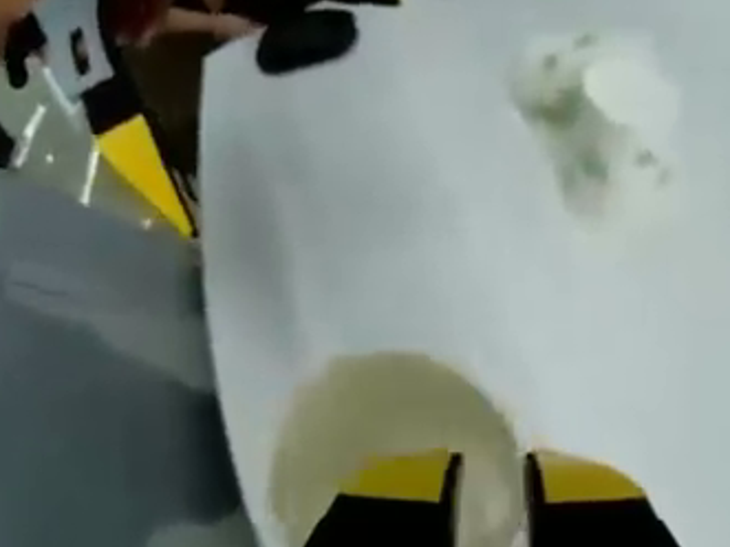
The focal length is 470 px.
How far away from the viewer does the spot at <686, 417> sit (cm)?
It's about 18.6 centimetres away.
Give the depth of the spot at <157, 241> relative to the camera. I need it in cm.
Roughly 32.6 centimetres from the viewpoint.
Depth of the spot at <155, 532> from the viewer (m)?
It's about 0.228 metres away.
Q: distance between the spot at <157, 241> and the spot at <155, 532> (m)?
~0.198 metres
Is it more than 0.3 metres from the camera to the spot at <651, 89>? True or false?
false
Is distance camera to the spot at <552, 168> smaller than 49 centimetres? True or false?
true
